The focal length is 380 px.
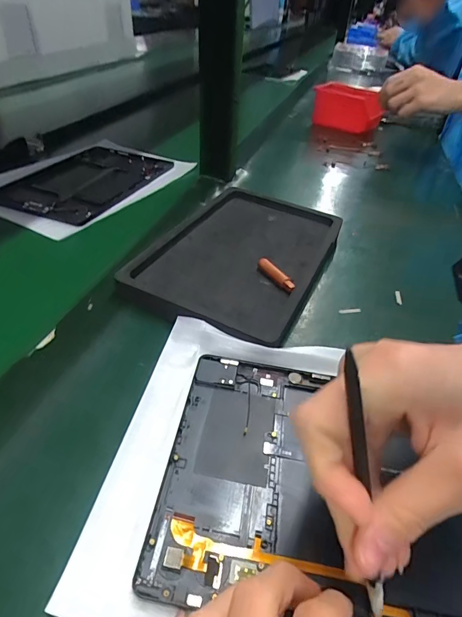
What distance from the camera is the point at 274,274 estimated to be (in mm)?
365

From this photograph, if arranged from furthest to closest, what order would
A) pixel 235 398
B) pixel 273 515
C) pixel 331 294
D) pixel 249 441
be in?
pixel 331 294 > pixel 235 398 > pixel 249 441 > pixel 273 515

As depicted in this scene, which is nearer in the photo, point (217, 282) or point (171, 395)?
point (171, 395)

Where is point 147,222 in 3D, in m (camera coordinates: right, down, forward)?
(-0.108, -0.111, 0.490)

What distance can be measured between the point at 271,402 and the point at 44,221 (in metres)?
0.349

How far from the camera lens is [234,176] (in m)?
0.568

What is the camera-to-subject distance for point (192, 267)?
1.189 feet

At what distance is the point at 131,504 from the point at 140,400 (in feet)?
0.236

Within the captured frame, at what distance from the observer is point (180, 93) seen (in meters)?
0.733

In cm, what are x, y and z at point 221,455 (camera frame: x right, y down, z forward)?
(-0.6, 9.3, 23.9)

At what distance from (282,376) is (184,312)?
0.095m

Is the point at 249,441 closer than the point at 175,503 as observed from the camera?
No

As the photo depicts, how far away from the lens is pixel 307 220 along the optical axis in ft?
1.547

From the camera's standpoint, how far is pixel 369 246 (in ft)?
1.555

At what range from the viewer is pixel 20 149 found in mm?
592

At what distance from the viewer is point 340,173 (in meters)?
0.617

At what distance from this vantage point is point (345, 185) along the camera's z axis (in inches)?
23.37

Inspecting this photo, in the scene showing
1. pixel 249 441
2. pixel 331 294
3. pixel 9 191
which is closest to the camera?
pixel 249 441

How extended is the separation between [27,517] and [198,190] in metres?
0.427

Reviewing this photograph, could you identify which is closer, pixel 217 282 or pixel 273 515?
pixel 273 515

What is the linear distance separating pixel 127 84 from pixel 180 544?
1472 mm

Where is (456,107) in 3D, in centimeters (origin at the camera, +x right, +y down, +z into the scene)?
(38.4, -34.3, 64.2)

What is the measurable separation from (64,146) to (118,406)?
90.2 centimetres
